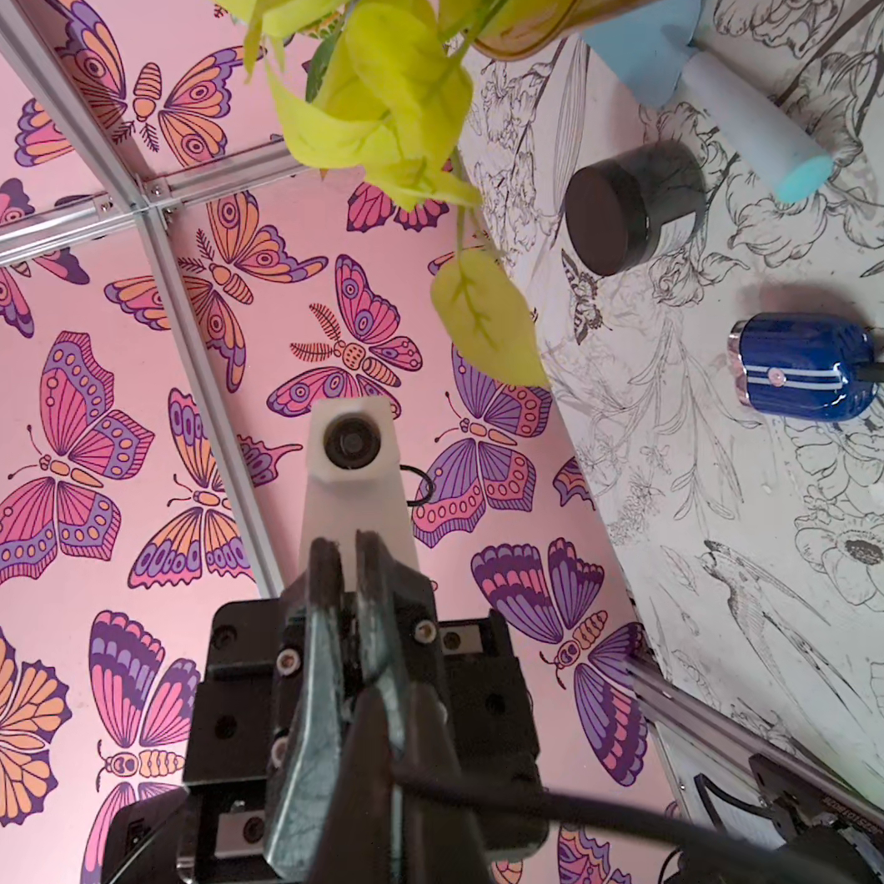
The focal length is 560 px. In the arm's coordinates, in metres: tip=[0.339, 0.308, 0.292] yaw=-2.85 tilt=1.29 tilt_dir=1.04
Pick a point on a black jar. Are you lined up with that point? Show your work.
Black jar: pixel (631, 205)
Where the gripper would land if lowered straight down: right of the image
Gap right in the image: about -0.180 m
Gap up in the image: about -0.167 m
Image right, in the arm's axes = (cos(yaw), sin(yaw)) = (cos(-2.85), sin(-2.85)) = (-0.958, -0.287)
Image up, in the arm's axes = (-sin(yaw), cos(yaw)) = (0.287, -0.958)
Move = gap right * image right + gap up * image up = -0.180 * (-0.958, -0.287) + (-0.167) * (0.287, -0.958) = (0.125, 0.212) m
Target = tip + move = (0.339, 0.308) + (0.125, 0.212) = (0.464, 0.520) m
Length of the move = sqrt(0.125^2 + 0.212^2) = 0.246 m
Lined up (within 0.02 m)? 0.246 >= 0.02, so no
